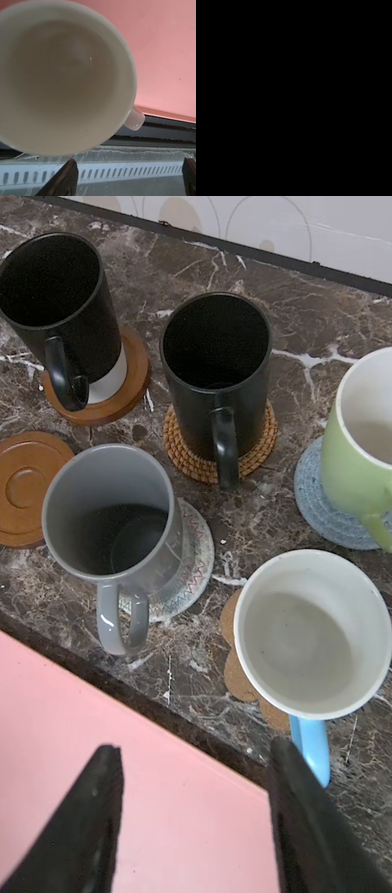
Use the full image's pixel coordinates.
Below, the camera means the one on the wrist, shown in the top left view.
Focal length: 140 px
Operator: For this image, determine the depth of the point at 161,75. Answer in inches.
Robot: Estimated at 7.8 inches.
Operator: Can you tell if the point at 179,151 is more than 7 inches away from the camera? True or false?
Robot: true
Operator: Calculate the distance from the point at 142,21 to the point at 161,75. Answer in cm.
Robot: Straight line: 8.0 centimeters.
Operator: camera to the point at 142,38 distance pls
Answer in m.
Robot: Roughly 0.174 meters.
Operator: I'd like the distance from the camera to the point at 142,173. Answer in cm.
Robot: The point at 142,173 sits about 26.7 centimeters away.
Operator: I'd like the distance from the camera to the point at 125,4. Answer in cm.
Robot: 15.7 centimeters.
